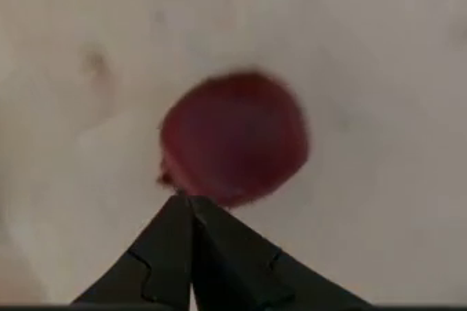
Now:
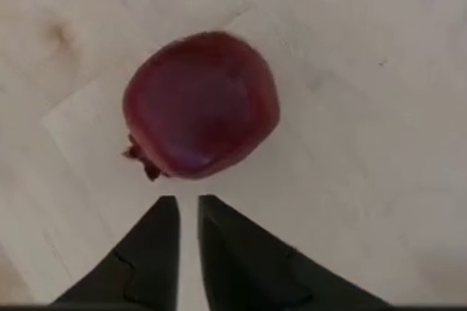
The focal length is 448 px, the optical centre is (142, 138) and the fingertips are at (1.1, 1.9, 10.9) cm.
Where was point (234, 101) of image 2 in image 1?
[266, 137]
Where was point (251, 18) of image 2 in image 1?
[286, 57]
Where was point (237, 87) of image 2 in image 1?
[269, 124]
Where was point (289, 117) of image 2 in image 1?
[319, 152]
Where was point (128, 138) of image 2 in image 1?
[161, 165]
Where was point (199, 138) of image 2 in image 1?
[231, 170]
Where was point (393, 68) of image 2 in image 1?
[419, 110]
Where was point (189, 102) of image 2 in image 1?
[224, 136]
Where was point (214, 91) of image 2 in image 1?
[247, 127]
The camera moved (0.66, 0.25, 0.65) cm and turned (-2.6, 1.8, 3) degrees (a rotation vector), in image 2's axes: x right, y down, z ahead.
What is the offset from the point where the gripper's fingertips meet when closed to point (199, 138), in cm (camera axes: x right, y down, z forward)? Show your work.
Same point in image 1: (231, 170)
Lens distortion: small
Without the rotation = (231, 170) rotated by (2.6, -1.8, -3) degrees = (217, 145)
Shift in x = 217 - 199 = 18 px
Pixels from centre = 217 - 142 = 75 px
Depth = (focal length * move right - pixels from centre * move ahead) / shift = (448 * 0.66 - 75 * 0.65) / 18 = (295.68 - 48.75) / 18 = 246.93 / 18 = 13.7 cm
Right of the camera = (x - centre x) * depth / focal length = (199 - 142) * 13.7 / 448 = 1.7 cm
Down from the camera = (y - centre y) * depth / focal length = (138 - 138) * 13.7 / 448 = 0.0 cm
From the fingertips = (right, down, depth) - fingertips = (1.7, 0.0, 13.7) - (1.1, 1.9, 10.9) = (0.6, -1.9, 2.8) cm
Between the fingers? no
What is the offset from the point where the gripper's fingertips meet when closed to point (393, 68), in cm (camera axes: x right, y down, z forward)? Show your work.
Same point in image 1: (419, 110)
Lens distortion: small
Without the rotation = (419, 110) rotated by (2.6, -1.8, -3) degrees = (399, 76)
Shift in y = 76 - 68 = 8 px, too small to triangulate
Estimated depth ≈ 15.0 cm
Right of the camera = (x - centre x) * depth / focal length = (393 - 142) * 15.0 / 448 = 8.4 cm
Down from the camera = (y - centre y) * depth / focal length = (68 - 138) * 15.0 / 448 = -2.3 cm
From the fingertips = (right, down, depth) - fingertips = (8.4, -2.3, 15.0) - (1.1, 1.9, 10.9) = (7.3, -4.2, 4.1) cm
Between the fingers? no
